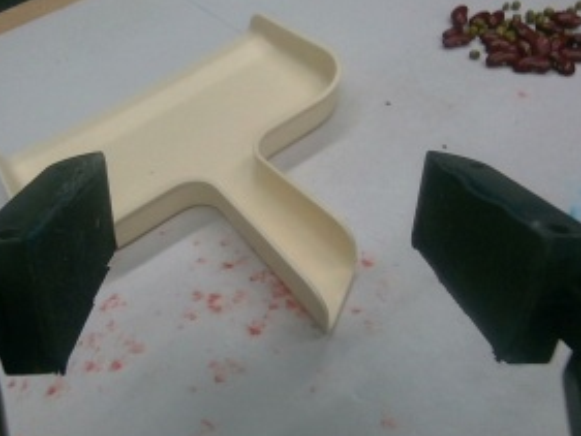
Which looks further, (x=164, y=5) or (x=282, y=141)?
(x=164, y=5)

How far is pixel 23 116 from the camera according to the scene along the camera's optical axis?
258mm

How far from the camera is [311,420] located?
14.4 cm

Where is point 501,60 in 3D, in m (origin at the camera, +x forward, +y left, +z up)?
(0.246, -0.109, 0.083)

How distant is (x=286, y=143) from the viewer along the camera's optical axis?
219 mm

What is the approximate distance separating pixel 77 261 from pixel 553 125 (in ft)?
0.703

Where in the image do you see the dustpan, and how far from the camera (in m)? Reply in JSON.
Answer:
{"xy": [218, 143], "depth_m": 0.227}

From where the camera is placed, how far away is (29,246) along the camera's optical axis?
0.223 feet

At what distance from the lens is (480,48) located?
25.9cm

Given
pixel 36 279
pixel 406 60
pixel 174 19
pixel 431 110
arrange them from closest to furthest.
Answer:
pixel 36 279
pixel 431 110
pixel 406 60
pixel 174 19

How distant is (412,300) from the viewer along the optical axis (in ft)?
0.549

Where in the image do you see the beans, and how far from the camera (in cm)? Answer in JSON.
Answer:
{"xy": [534, 40], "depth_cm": 25.3}

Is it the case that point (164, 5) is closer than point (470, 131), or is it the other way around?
point (470, 131)

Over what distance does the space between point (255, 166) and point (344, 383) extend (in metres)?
0.103

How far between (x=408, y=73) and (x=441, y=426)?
7.08 inches

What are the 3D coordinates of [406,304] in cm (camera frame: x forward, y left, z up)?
(16.7, -4.1, -3.1)

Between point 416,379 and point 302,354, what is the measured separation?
0.037m

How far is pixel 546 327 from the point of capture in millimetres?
84

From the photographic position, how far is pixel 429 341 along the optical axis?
0.518ft
